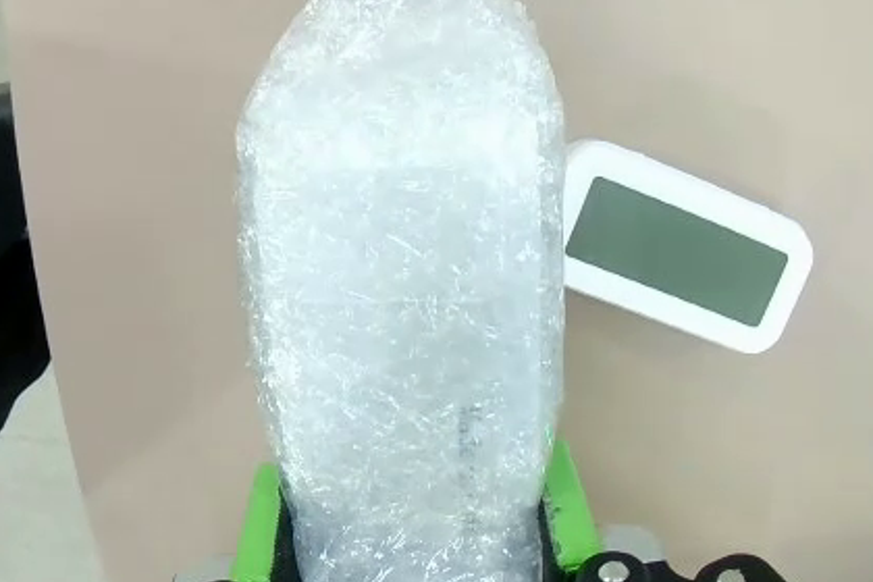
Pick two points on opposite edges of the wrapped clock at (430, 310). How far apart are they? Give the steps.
Physical span ≈ 5.2 cm
Opposite edges: (249, 315), (563, 307)
Span in the image = √((563 - 249)² + (315 - 307)²) = 314 px
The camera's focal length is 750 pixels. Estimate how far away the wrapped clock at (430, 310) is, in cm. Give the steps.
Distance = focal length · physical span / span in the image = 750 · 5.2 / 314 = 12.4 cm
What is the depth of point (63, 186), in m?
0.366
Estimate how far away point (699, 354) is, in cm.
36.0
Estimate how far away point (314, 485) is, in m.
0.133
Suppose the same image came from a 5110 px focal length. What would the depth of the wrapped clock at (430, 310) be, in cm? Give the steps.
Distance = focal length · physical span / span in the image = 5110 · 5.2 / 314 = 84.6 cm
